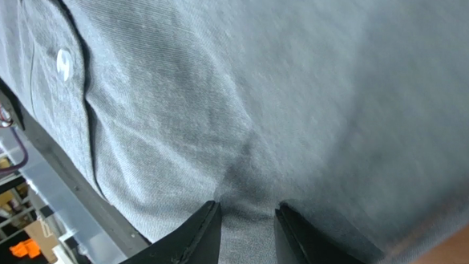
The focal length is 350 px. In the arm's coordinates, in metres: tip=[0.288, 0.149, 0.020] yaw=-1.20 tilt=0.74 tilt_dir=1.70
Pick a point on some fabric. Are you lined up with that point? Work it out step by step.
Fabric: at (366, 100)
Going straight down, the gripper lands at: (254, 206)
Offset right in the image ≈ 0.035 m
Offset up in the image ≈ 0.063 m
Image right, in the arm's axes = (cos(yaw), sin(yaw)) = (cos(-1.20), sin(-1.20)) = (0.362, -0.932)
Image up, in the arm's axes = (-sin(yaw), cos(yaw)) = (0.932, 0.362)
Move = offset right · image right + offset up · image up = 0.035 · (0.362, -0.932) + 0.063 · (0.932, 0.362) = (0.071, -0.010) m
New position = tip + move = (0.288, 0.149) + (0.071, -0.010) = (0.359, 0.139) m
Distance to move = √(0.071² + (-0.010)²) = 0.072 m
Lined up (within 0.02 m)? 0.072 ≥ 0.02, so no
